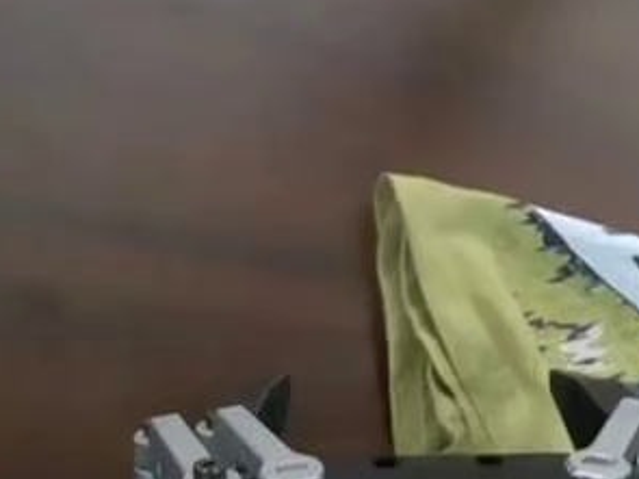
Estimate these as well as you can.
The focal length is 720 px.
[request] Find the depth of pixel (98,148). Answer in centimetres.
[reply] I'd estimate 24.4 centimeters.
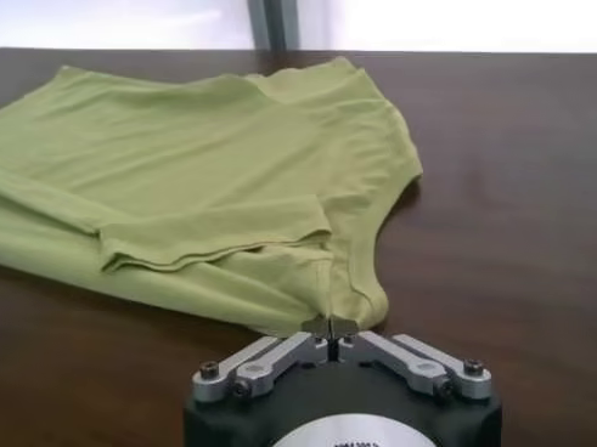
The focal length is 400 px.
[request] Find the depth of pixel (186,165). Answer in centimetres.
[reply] I'd estimate 41.4 centimeters.
